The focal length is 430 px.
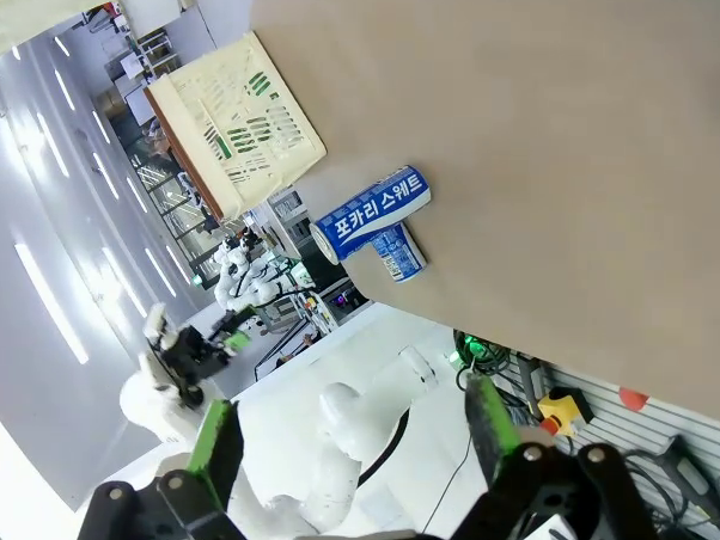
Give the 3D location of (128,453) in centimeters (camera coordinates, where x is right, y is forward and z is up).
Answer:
(-181.9, 282.0, -143.5)

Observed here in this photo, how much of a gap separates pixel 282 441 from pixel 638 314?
1909 millimetres

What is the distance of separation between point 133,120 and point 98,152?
93.8 cm

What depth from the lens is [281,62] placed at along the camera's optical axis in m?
0.63

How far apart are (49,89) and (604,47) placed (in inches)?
305.61

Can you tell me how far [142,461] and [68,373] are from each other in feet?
4.28

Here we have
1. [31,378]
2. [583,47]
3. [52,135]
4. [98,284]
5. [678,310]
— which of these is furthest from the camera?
[52,135]

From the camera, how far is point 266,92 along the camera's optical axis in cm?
64.5

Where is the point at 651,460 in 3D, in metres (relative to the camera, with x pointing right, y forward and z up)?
(0.496, 0.559, -0.321)

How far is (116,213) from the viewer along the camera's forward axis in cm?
605.7

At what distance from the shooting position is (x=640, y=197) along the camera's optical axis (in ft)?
0.76

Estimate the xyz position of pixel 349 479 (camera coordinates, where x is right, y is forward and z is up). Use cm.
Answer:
(-2.1, 83.0, -44.1)

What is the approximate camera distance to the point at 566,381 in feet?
2.36

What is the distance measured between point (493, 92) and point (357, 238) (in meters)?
0.21

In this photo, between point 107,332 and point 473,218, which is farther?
point 107,332

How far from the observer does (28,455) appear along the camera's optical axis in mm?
1662

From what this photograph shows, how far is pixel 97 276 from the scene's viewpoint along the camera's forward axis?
14.842ft

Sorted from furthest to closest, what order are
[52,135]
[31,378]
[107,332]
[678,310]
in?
[52,135] > [107,332] > [31,378] > [678,310]

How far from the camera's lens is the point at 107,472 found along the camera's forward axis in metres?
2.35

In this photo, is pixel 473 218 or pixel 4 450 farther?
pixel 4 450

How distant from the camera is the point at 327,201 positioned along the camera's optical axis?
2.885 ft

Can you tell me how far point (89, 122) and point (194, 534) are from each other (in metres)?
7.81

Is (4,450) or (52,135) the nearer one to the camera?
(4,450)
